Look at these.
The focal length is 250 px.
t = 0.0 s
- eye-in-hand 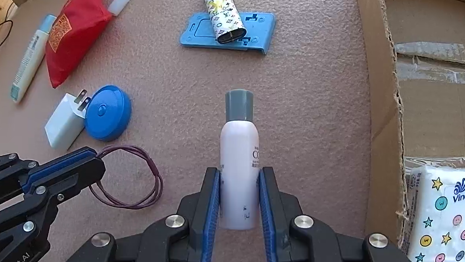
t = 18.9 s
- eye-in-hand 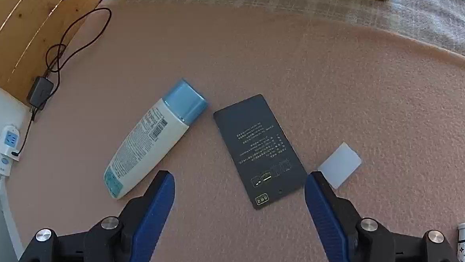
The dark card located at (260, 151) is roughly 4.9 centimeters across.
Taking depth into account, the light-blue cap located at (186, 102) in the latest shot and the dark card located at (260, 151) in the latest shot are 8.1 centimeters apart.
